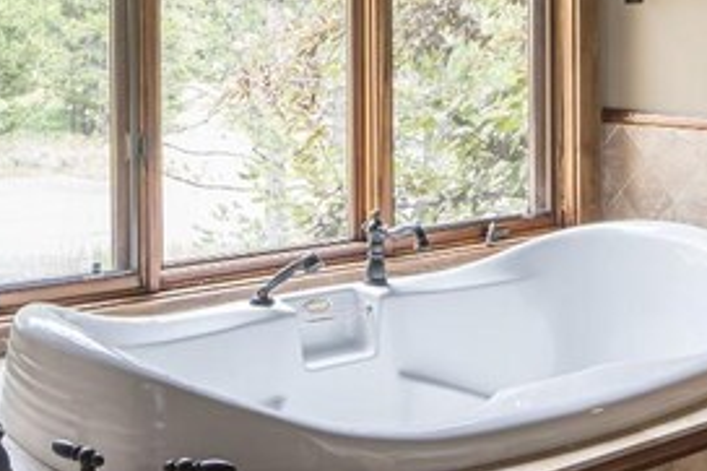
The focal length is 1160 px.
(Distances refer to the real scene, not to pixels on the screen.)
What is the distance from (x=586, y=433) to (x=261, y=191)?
1177 millimetres

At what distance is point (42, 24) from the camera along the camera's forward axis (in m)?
2.47

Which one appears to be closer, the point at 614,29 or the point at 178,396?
the point at 178,396

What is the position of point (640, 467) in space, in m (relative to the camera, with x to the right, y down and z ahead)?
(0.48, 0.38, 1.94)

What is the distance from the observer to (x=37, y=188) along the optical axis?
2521 mm

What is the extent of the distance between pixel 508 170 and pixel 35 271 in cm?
142

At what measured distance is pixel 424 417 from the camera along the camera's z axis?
2679 mm

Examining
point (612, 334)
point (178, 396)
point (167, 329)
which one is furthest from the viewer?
point (612, 334)

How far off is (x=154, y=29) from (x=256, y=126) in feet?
1.23

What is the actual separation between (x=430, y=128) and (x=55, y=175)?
1.07 metres

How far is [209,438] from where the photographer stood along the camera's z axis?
1.73 metres

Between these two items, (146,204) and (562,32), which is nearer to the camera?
(146,204)

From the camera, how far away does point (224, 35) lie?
2.73 metres

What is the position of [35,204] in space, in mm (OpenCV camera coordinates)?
(-690, -69, 2525)

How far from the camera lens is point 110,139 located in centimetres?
259

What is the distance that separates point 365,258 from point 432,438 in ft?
3.98

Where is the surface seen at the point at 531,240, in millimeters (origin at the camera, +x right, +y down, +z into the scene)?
(477, 12, 3097)

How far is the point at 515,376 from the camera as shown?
2.89m

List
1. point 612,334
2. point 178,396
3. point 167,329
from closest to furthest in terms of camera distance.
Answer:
point 178,396 < point 167,329 < point 612,334

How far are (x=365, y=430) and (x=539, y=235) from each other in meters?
1.70

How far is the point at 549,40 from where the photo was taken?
338 centimetres

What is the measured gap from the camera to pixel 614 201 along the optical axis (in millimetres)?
3464

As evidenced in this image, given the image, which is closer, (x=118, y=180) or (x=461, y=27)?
(x=118, y=180)
